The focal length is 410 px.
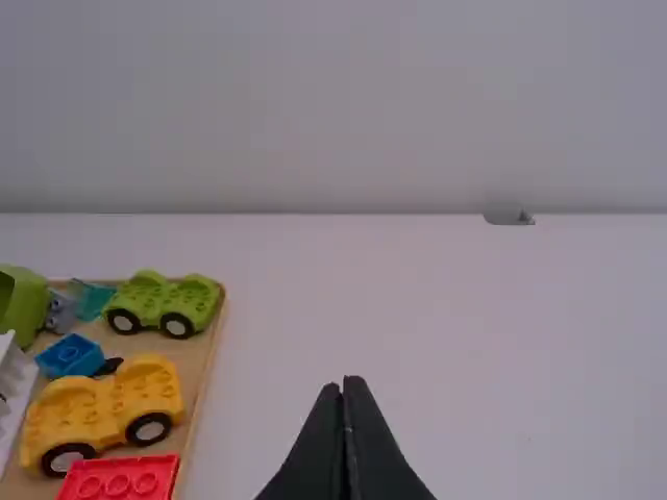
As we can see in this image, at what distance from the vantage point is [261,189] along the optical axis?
0.575 metres

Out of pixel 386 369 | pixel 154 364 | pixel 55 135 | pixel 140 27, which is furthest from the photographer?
pixel 55 135

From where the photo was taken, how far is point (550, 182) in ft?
1.924

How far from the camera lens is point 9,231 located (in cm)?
51.5

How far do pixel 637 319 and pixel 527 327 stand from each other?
0.371 feet

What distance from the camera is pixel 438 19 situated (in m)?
0.471

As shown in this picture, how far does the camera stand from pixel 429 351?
0.355 meters

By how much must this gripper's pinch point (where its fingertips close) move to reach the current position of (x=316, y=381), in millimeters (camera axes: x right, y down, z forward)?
(-22, 68, 232)

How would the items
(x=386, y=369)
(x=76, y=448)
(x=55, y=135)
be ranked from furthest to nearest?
(x=55, y=135)
(x=386, y=369)
(x=76, y=448)

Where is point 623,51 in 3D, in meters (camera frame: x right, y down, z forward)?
(0.347, -0.250, 0.497)

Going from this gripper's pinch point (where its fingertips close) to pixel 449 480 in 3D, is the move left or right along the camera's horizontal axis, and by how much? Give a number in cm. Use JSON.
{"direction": "right", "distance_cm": 6.9}

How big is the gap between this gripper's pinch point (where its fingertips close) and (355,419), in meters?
0.023

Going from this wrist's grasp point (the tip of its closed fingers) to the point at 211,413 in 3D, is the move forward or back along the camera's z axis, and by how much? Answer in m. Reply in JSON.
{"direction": "forward", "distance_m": 0.206}

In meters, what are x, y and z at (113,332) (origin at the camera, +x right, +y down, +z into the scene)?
(-0.206, 0.071, 0.362)

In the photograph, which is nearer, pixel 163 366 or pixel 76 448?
pixel 76 448

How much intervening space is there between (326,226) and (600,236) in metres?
0.357

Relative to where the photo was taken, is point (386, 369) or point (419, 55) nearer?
point (386, 369)

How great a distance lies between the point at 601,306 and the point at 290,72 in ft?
1.430

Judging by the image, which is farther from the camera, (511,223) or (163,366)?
(511,223)

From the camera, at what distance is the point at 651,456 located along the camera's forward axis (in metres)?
0.278

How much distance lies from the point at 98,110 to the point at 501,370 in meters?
0.547

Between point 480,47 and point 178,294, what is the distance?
0.445 metres

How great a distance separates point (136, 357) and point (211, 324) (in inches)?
3.14

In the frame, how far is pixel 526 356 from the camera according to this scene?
352mm

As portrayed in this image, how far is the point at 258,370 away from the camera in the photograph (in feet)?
1.099

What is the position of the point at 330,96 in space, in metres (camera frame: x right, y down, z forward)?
(-0.015, -0.199, 0.512)

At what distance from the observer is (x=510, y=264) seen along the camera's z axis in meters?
0.470
